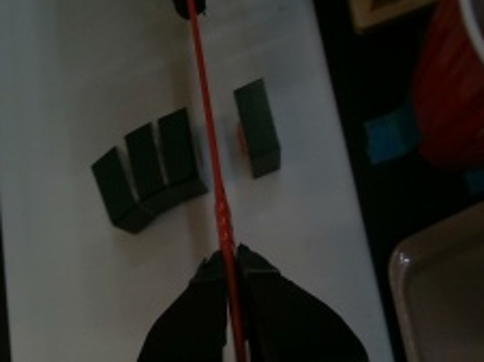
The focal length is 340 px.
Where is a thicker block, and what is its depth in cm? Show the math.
Position in the image: (185, 181)
Edge pixels: (164, 159), (193, 152)
Apparent span = √((193 - 164)² + (159 - 152)²) = 30 px
Physical span ≈ 1.9 cm
Depth = focal length · physical span / apparent span = 340 · 1.9 / 30 = 21.5 cm
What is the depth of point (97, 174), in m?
0.229
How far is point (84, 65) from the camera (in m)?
0.282
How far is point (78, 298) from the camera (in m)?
0.259
